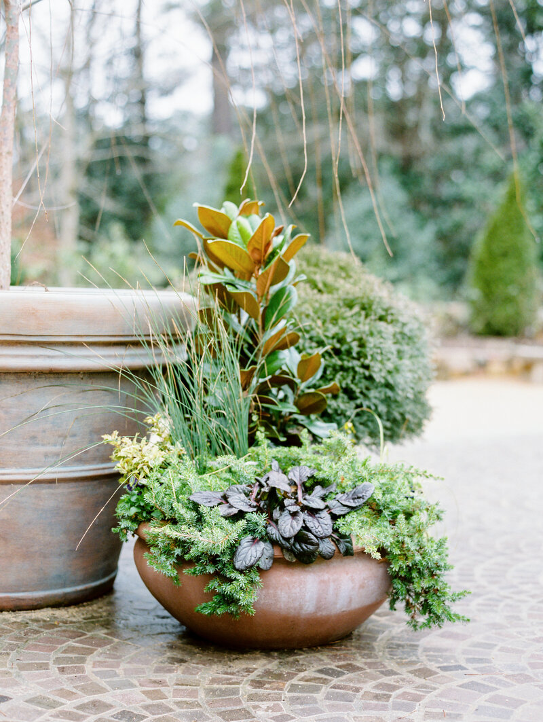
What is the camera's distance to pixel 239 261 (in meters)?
2.39

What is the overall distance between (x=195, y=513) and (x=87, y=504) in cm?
52

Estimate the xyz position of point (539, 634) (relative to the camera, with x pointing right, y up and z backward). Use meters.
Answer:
(0.88, -0.89, -2.21)

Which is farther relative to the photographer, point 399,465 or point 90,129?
point 90,129

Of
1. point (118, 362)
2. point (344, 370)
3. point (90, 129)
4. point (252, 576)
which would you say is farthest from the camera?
point (90, 129)

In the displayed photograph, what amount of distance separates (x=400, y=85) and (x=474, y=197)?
327 cm

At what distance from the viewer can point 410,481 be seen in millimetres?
2178

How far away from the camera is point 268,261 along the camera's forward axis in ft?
8.08

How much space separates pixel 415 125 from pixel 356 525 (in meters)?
15.7

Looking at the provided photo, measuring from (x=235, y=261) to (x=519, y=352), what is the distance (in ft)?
32.7

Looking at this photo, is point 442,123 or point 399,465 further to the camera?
point 442,123

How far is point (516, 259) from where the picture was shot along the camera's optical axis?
12.0 m

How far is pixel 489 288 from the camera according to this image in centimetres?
1223

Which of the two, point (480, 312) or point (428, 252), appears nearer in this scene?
point (480, 312)

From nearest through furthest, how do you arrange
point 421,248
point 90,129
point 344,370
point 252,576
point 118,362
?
point 252,576
point 118,362
point 344,370
point 90,129
point 421,248

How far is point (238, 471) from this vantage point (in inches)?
81.7

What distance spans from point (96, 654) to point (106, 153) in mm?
12129

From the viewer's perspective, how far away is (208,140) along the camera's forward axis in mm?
16531

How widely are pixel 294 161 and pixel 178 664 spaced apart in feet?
49.7

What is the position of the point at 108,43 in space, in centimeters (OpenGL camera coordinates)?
(-104, 204, -432)

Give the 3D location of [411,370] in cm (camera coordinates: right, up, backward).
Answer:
(69, -5, -332)

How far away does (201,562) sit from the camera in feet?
6.07

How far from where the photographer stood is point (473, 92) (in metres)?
16.0
